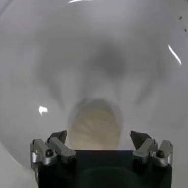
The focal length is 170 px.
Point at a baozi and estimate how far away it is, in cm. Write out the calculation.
Pixel: (95, 124)
Edges: (69, 129), (120, 129)
Apparent span = 120 - 69 = 51 px
True span: about 8.2 cm
Distance from the camera = focal length * true span / apparent span = 170 * 8.2 / 51 = 27.3 cm
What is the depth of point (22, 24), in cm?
23.2
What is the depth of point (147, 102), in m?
0.281
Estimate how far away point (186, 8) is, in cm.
28.0
